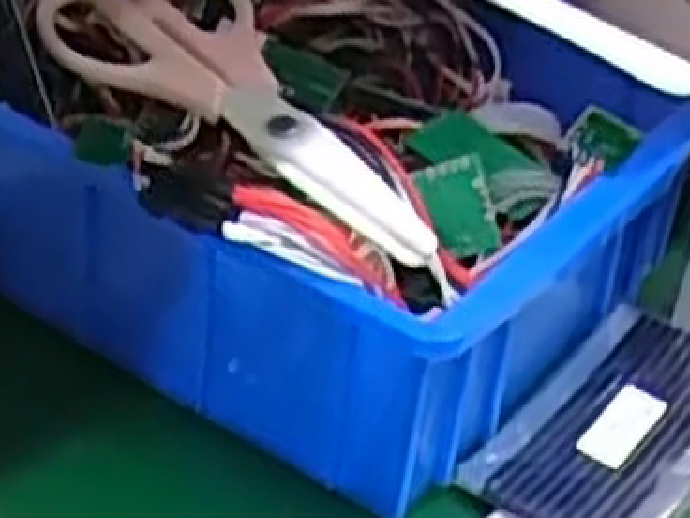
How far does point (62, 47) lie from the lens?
513 mm

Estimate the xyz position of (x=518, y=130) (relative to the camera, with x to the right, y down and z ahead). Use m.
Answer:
(0.059, -0.044, 0.513)

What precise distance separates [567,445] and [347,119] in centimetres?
13.1

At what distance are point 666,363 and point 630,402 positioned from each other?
0.029 meters

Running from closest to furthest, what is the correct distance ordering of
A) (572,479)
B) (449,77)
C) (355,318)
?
1. (355,318)
2. (572,479)
3. (449,77)

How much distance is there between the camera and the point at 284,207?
43.3 cm

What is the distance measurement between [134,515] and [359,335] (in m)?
0.100

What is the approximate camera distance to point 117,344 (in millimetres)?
509

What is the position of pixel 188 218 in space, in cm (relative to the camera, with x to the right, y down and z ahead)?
(-4.6, -1.2, 43.7)

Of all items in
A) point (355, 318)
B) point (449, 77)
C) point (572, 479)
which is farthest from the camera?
point (449, 77)

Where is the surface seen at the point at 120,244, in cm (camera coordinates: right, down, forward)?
(-7.3, -0.5, 47.8)

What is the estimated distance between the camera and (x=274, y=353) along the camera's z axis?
469mm

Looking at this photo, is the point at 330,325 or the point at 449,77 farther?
the point at 449,77

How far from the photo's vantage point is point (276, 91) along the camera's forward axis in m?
0.500

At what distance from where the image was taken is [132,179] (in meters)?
0.454

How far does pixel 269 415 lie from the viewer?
19.24 inches

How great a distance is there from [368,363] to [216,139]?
104mm

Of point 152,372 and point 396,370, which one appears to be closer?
point 396,370

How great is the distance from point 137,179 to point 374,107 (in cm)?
10.5

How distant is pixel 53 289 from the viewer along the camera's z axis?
0.513m

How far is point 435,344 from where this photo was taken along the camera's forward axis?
1.378 feet

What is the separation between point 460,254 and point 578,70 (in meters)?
0.072

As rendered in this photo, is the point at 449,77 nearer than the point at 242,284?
No
